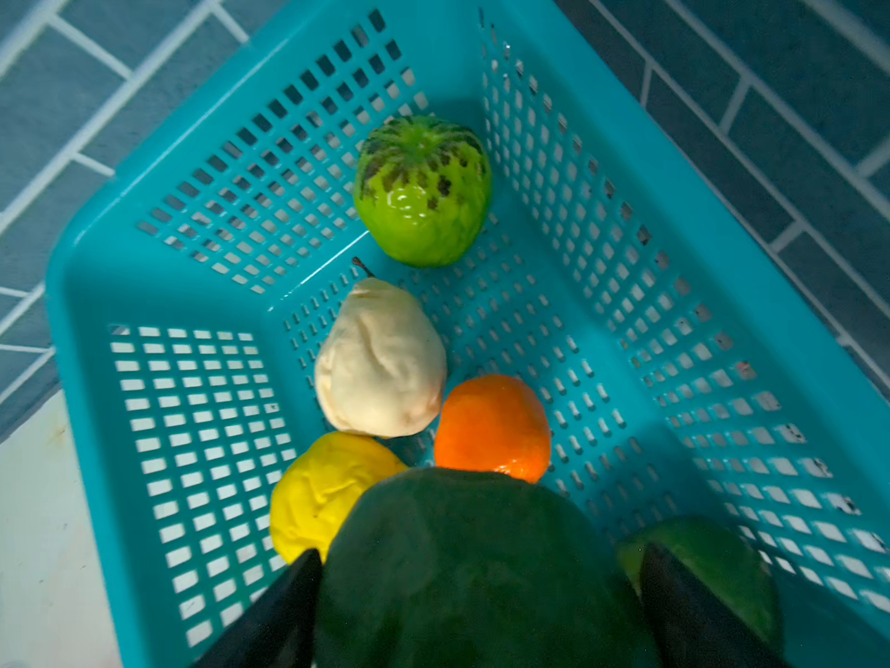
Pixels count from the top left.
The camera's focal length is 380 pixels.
**Question:** Give me the side offset to the dark green fruit seen at <454, 583>, measured from the fingertips. Use a full sentence.
**Answer:** Centering the tool tip on the dark green fruit seen at <454, 583> calls for a sideways translation of 0.3 cm to the left.

